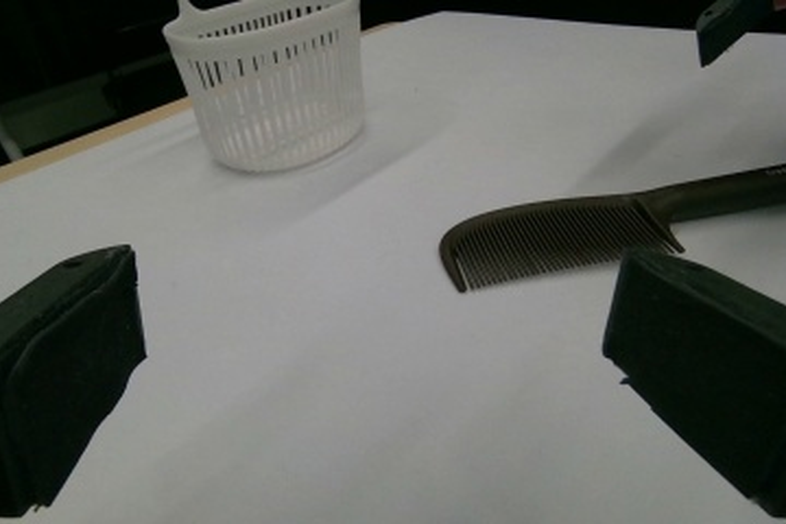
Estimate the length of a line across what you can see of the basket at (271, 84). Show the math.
Physical span ≈ 12.1 cm
Opposite edges: (184, 86), (361, 86)
Span in pixels = 361 - 184 = 177 px
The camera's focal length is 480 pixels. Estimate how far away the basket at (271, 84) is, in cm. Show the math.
Depth = focal length * physical span / span in pixels = 480 * 12.1 / 177 = 32.8 cm
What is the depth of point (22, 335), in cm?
6.2
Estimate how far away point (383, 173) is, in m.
0.322
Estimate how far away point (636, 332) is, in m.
0.080
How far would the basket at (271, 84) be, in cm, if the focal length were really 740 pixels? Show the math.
Depth = focal length * physical span / span in pixels = 740 * 12.1 / 177 = 50.6 cm
